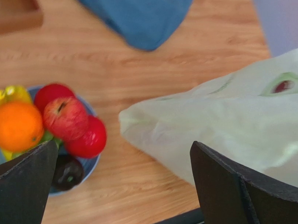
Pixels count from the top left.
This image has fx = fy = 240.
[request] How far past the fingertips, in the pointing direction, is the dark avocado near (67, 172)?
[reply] 9.9 centimeters
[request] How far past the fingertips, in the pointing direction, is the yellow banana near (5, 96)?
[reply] 15.3 centimeters
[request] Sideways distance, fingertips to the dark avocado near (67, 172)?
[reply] 9.5 centimeters to the left
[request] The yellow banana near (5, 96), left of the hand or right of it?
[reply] left
